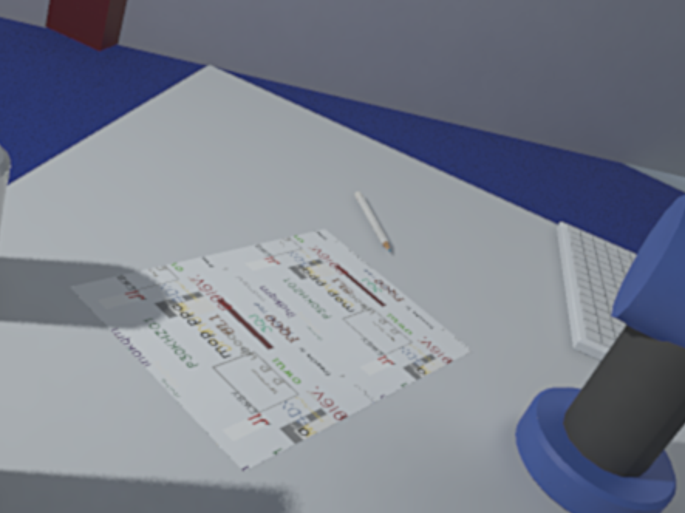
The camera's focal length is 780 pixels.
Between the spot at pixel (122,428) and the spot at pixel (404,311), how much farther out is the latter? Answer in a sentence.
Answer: My estimate is 9.5 inches.
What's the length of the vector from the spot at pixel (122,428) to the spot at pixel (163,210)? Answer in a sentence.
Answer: The distance is about 11.2 inches.
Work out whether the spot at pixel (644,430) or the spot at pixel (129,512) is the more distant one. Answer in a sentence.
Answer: The more distant is the spot at pixel (644,430).
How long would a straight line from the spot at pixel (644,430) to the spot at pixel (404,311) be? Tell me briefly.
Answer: About 10.3 inches, straight-line.
